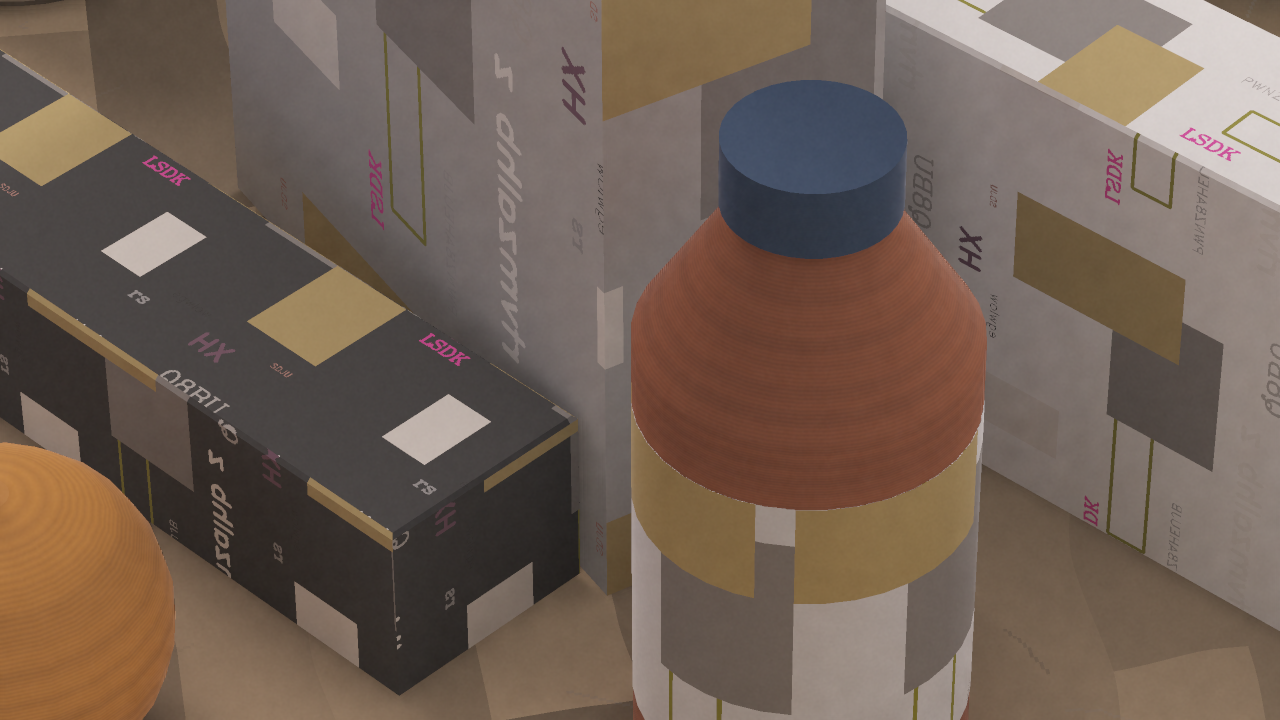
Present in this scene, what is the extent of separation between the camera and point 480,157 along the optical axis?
93.5 cm

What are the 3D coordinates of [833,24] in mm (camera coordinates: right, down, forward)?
(33, -57, 901)

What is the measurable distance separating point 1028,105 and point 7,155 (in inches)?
7.84

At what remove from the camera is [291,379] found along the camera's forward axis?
37.07 inches

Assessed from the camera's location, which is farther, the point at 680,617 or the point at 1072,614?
the point at 1072,614

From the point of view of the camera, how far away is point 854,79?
2.992 ft

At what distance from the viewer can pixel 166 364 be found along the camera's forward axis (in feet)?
3.100

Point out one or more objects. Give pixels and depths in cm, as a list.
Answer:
- bottle [806, 435]: 84.4 cm

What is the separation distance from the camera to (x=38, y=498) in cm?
89.1

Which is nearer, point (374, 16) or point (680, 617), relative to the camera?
point (680, 617)

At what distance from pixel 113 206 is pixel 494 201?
8.4 centimetres

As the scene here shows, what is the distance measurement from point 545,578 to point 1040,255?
10.6 cm

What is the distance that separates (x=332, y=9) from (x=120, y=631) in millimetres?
141

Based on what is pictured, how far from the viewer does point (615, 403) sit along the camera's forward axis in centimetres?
92.5

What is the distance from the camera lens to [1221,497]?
938 millimetres

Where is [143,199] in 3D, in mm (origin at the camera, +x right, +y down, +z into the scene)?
(-92, -30, 982)

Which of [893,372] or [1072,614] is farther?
[1072,614]

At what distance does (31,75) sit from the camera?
3.318 ft
